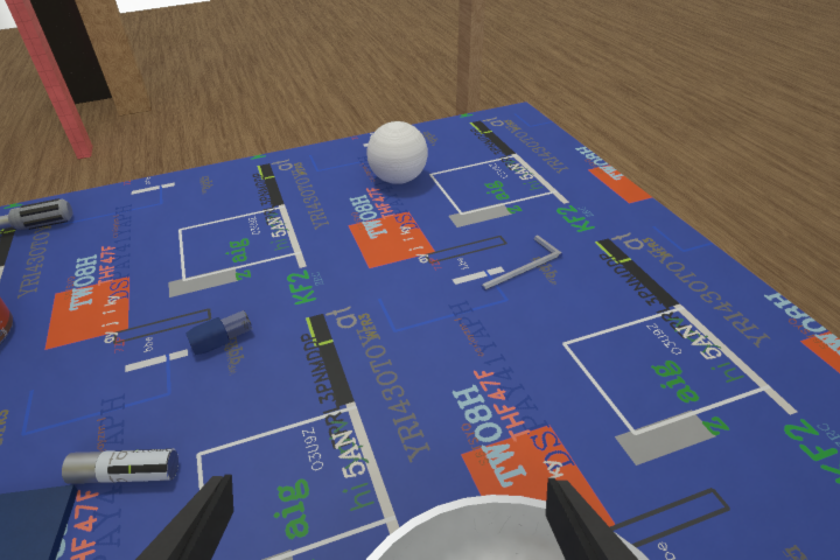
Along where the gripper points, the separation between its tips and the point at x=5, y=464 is 14.6 cm.
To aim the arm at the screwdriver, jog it 28.3 cm to the left and 3.4 cm up.
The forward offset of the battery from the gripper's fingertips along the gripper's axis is 12.9 cm.
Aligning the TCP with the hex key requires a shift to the right.
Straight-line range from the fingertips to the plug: 22.7 cm.
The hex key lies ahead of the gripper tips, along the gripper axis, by 25.4 cm.
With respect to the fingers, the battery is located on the left.
